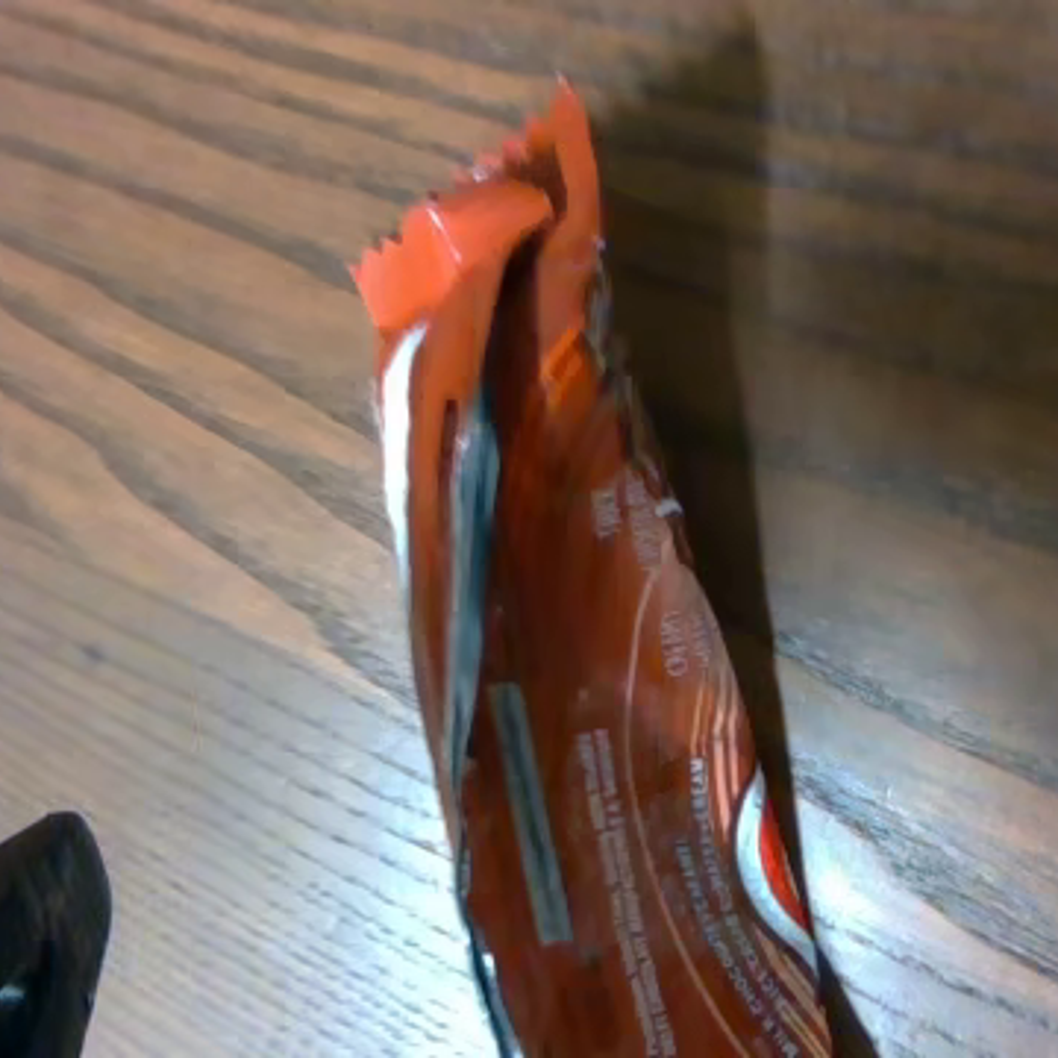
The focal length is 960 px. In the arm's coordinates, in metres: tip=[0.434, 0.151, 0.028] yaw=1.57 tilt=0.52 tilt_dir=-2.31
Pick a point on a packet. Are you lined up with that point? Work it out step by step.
Packet: pixel (636, 915)
Where the gripper would land: (606, 822)
Gap right in the picture ~ 0.002 m
Gap up in the picture ~ -0.013 m
Picture right, in the arm's axes = (cos(yaw), sin(yaw)) = (cos(1.57), sin(1.57)) = (0.001, 1.000)
Picture up, in the arm's axes = (-sin(yaw), cos(yaw)) = (-1.000, 0.001)
Move = gap right * picture right + gap up * picture up = 0.002 * (0.001, 1.000) + (-0.013) * (-1.000, 0.001) = (0.013, 0.002) m
New position = tip + move = (0.434, 0.151) + (0.013, 0.002) = (0.447, 0.153) m
Length of the move = sqrt(0.013**2 + 0.002**2) = 0.013 m
Lined up (within 0.02 m)? 0.013 < 0.02, so yes
